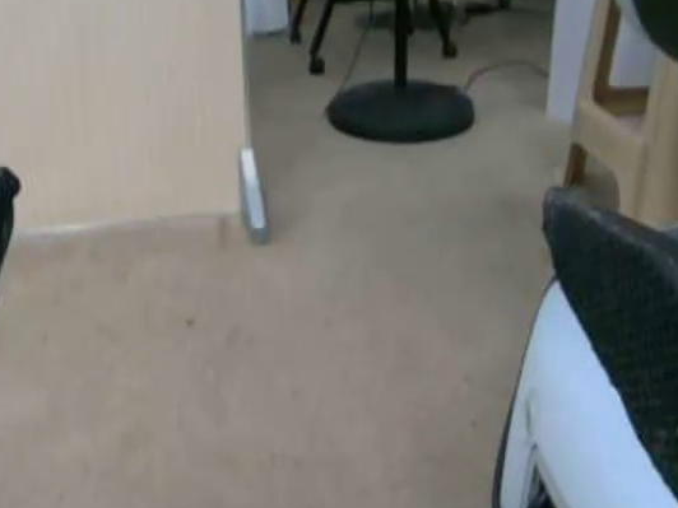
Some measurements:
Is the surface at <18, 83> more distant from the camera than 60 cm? Yes
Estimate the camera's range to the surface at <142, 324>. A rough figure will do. About 94 cm
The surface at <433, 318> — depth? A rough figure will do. About 97 cm
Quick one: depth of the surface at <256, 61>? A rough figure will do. About 228 cm
